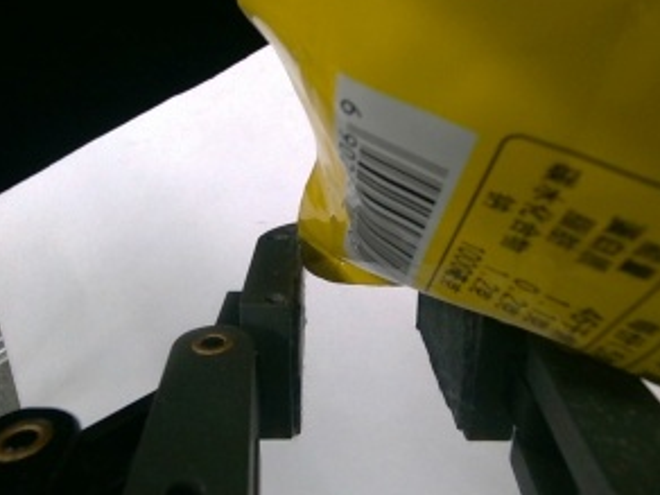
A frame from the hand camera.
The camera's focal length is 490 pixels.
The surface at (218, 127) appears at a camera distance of 37 cm.
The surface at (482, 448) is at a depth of 19 cm.
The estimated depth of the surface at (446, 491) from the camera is 18 cm.
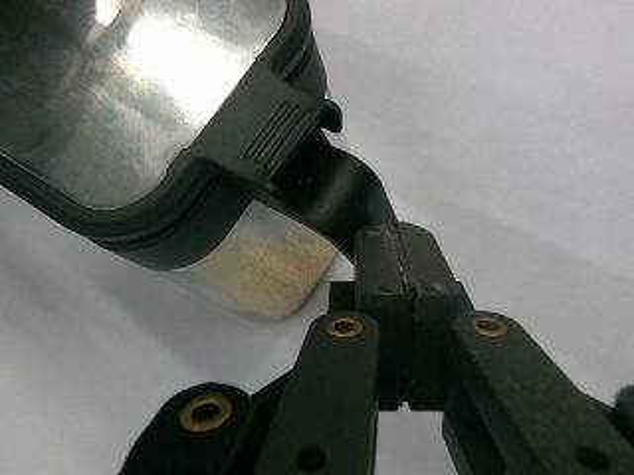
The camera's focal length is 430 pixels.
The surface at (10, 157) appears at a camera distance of 10 cm.
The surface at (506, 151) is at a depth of 16 cm.
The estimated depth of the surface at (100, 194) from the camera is 10 cm.
